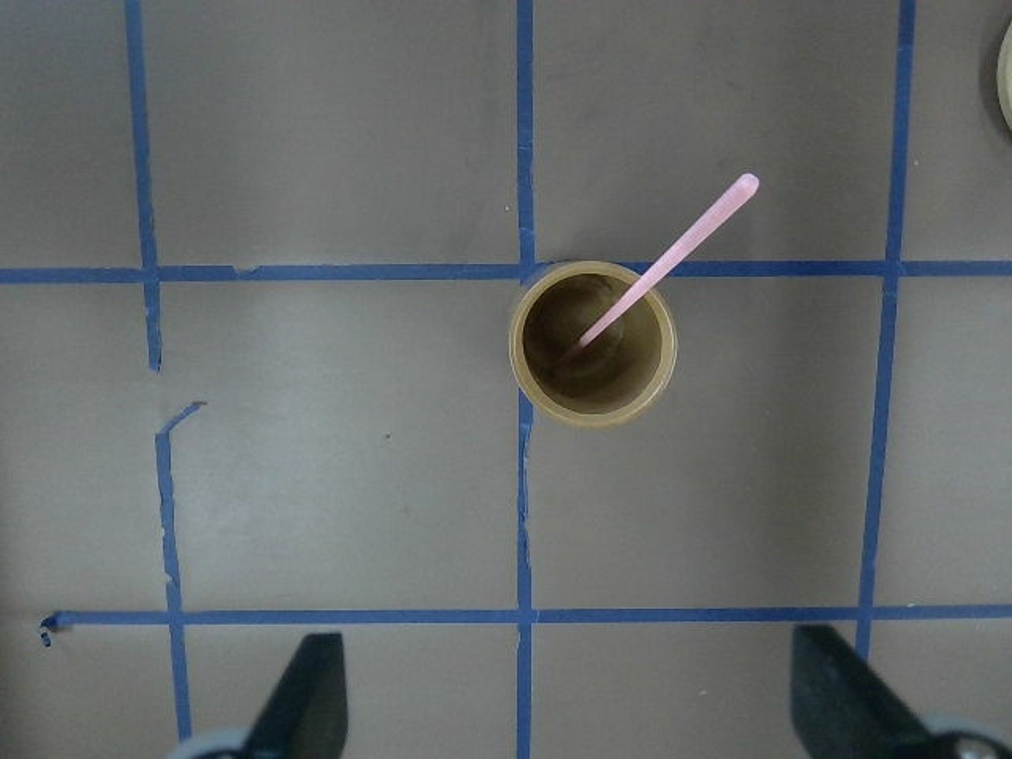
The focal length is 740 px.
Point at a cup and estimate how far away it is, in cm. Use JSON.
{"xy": [603, 388], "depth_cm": 43.5}
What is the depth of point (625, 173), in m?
0.468
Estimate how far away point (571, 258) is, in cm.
47.7
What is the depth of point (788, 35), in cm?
45.5
